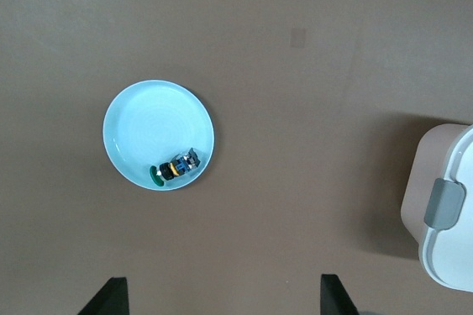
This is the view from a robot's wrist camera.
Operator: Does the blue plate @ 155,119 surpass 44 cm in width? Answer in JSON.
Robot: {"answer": false}
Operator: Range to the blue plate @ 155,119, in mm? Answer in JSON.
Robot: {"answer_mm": 544}
